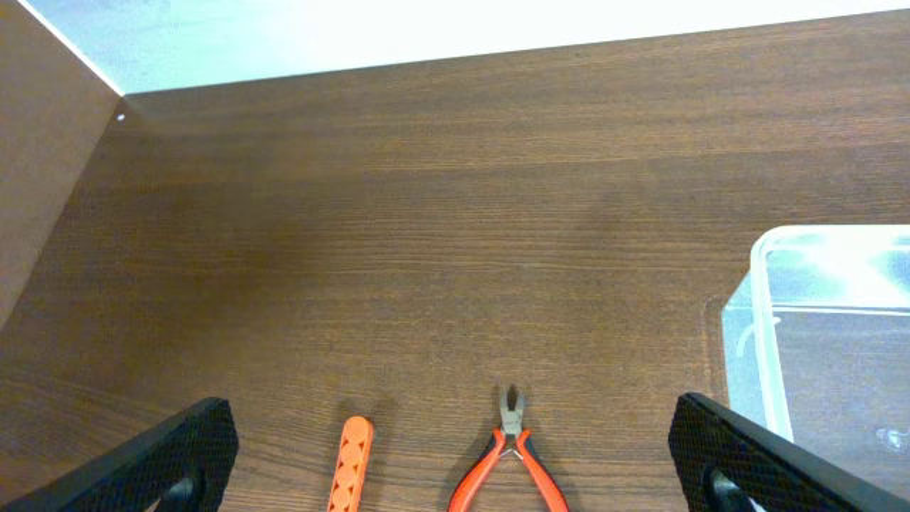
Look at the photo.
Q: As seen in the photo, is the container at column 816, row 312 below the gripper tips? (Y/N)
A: N.
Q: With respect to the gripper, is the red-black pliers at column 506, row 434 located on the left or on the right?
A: The red-black pliers at column 506, row 434? right.
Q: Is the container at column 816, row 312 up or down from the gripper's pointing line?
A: You'd move down.
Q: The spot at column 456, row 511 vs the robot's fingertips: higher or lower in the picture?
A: The spot at column 456, row 511 is lower in the picture.
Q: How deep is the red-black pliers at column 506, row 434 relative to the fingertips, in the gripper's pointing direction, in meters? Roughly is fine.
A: Still 0.16 meters.
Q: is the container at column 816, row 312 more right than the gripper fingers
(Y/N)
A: Y.
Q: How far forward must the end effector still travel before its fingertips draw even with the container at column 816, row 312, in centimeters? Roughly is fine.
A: About 20 centimeters along the axis.
